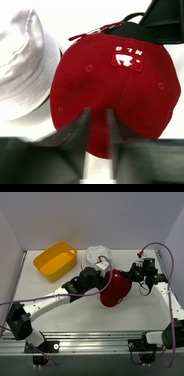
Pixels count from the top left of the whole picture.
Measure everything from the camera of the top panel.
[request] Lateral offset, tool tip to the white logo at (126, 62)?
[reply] Something like 2.6 centimeters right.
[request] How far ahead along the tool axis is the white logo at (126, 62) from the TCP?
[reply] 3.9 centimeters from the fingertips.
